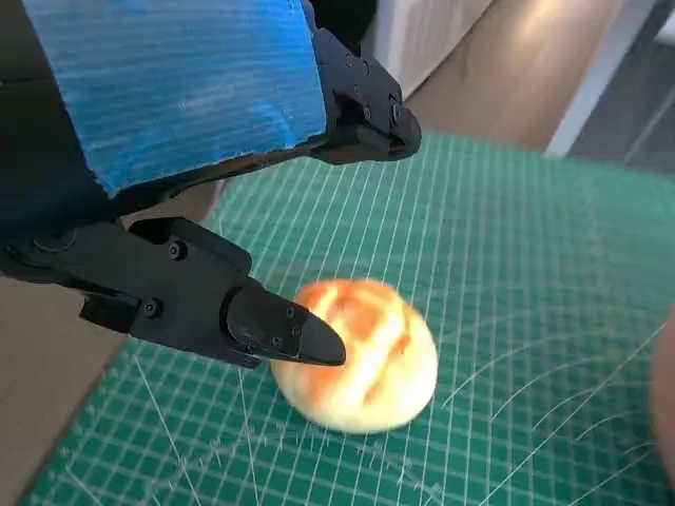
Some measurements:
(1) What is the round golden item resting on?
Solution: A green mat with grid lines
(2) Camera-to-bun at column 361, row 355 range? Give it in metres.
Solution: 0.173
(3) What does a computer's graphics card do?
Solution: It processes and produces the images shown on the screen.
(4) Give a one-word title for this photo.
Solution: Gripper
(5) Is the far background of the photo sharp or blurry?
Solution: Blurry and out of focus
